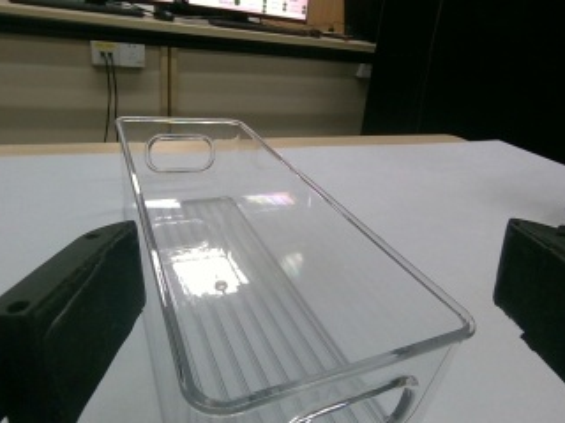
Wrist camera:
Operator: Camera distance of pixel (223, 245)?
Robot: Approximately 290 mm.
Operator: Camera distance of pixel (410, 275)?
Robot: Approximately 154 mm.
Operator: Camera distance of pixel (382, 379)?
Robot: Approximately 120 mm.
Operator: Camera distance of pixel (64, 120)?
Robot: Approximately 1340 mm.
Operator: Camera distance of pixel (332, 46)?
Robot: Approximately 1358 mm.
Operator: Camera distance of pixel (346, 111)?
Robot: Approximately 2014 mm.
